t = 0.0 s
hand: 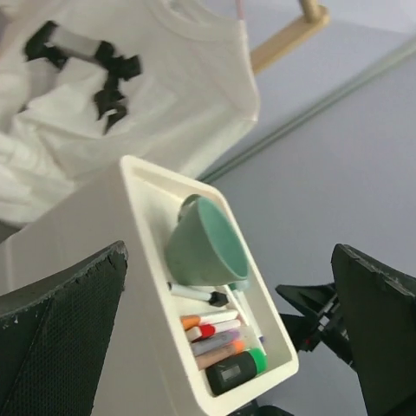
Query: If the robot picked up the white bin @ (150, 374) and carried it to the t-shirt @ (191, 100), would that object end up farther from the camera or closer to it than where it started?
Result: Farther
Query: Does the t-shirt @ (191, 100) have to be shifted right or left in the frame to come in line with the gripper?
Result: Right
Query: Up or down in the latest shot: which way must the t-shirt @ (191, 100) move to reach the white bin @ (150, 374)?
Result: Down
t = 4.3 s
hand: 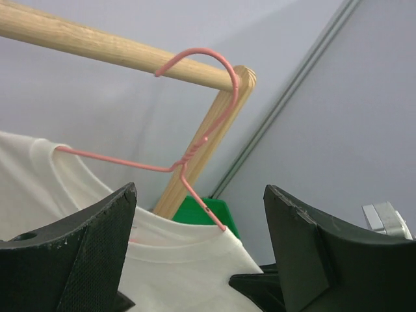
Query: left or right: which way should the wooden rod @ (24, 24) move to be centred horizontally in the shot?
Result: Right
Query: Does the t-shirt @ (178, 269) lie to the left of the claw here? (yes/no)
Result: Yes
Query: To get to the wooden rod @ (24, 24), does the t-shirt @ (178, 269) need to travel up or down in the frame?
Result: Up
